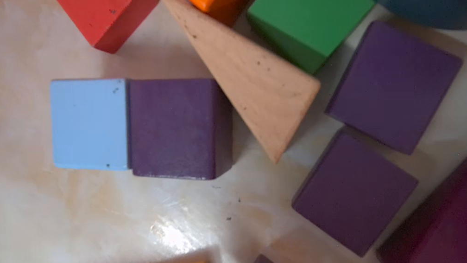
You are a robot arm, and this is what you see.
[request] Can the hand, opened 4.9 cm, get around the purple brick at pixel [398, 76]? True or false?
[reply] True.
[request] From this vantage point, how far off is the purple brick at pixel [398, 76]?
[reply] ~10 cm.
